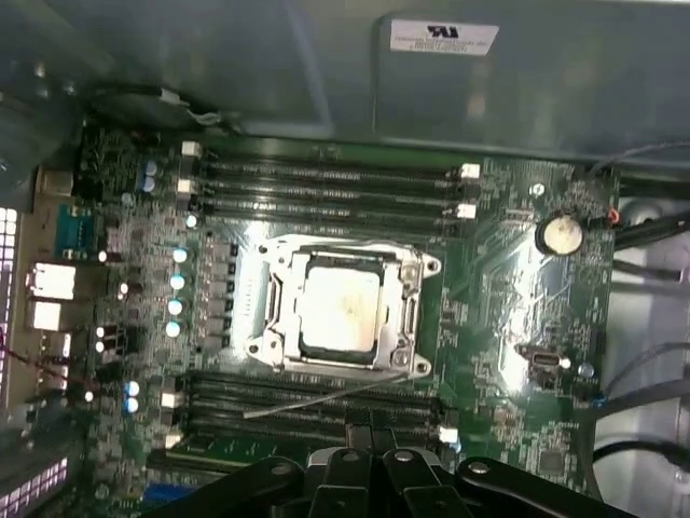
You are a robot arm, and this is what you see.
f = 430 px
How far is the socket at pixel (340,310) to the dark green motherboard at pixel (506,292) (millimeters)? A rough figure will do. 92 mm.
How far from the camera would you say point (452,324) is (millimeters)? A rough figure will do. 237 mm.
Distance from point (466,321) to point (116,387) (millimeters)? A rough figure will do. 206 mm.
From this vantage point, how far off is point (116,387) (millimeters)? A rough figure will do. 249 mm.
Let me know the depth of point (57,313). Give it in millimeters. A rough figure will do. 222 mm.
